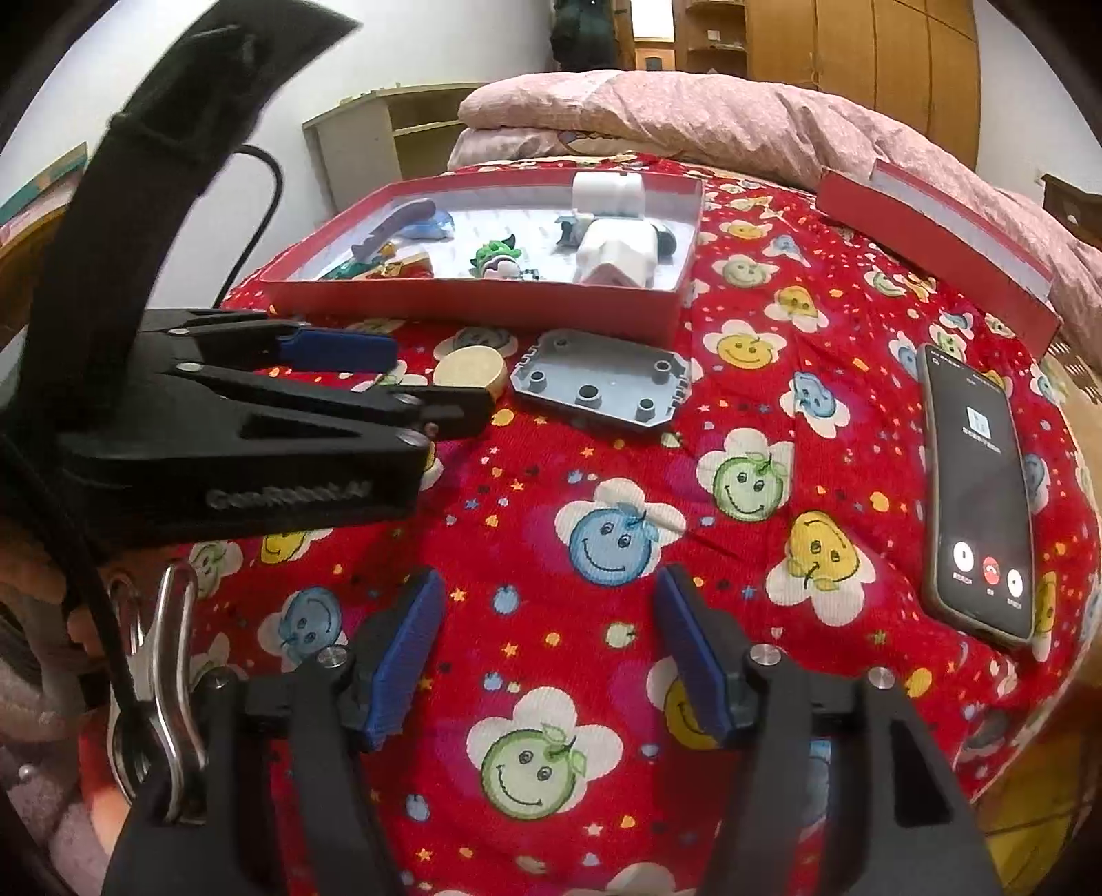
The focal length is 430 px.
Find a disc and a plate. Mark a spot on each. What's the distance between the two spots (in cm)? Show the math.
Disc: at (470, 369), depth ≈ 17.0 cm
Plate: at (600, 387), depth ≈ 16.6 cm
Gap in the image plane ≈ 5.3 cm
Depth gap = 17.0 − 16.6 = 0.4 cm
Total distance = √(gap in the image plane² + depth gap²) = √(5.3² + 0.4²) = 5.3 cm
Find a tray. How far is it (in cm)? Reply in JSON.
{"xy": [483, 304], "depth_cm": 18.9}
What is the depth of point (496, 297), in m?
0.18
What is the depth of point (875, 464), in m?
0.13
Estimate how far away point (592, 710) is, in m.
0.10
